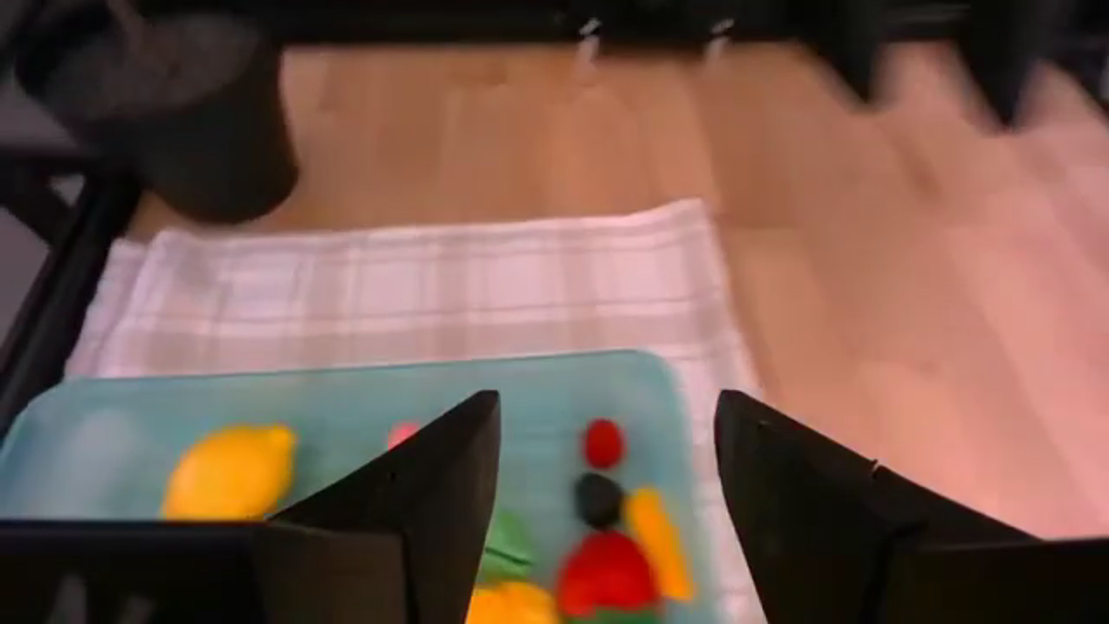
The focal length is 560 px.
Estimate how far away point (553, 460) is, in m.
0.28
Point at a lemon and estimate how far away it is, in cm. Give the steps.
Location: (233, 474)
Edge pixels: (174, 472), (290, 472)
Apparent span = 290 − 174 = 116 px
True span ≈ 4.7 cm
Distance = focal length × true span / apparent span = 560 × 4.7 / 116 = 22.7 cm
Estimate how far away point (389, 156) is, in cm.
38.8
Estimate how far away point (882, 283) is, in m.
0.35
